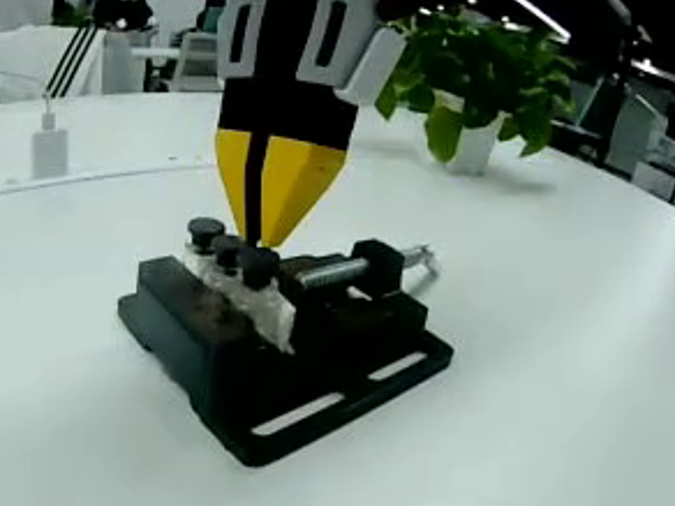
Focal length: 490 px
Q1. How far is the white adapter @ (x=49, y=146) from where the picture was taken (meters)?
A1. It's about 0.42 meters away.

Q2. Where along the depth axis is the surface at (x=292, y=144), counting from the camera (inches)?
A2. Close to 7 inches.

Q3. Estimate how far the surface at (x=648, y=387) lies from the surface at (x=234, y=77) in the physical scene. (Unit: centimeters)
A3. Looks like 34 centimeters.

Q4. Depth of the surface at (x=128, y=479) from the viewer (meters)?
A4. About 0.16 meters.

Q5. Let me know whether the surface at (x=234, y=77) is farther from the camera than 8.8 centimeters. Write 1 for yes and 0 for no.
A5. 1

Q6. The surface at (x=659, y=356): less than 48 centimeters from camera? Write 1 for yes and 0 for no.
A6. 1

